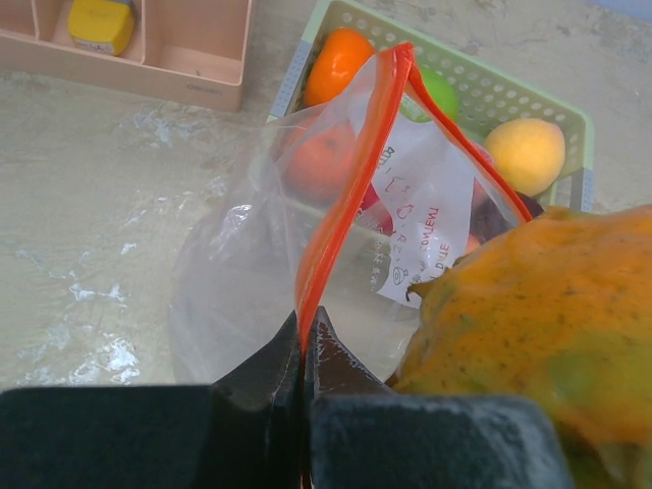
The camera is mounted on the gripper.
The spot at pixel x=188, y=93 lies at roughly 36.2cm from the camera.
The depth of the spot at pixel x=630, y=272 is 6.4cm.
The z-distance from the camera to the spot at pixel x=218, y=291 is 33.4cm.
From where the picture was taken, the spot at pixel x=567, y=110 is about 39.1cm away.
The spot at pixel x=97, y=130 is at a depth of 35.0cm.
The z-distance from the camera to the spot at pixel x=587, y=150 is 38.0cm.
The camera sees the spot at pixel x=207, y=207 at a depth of 35.6cm.
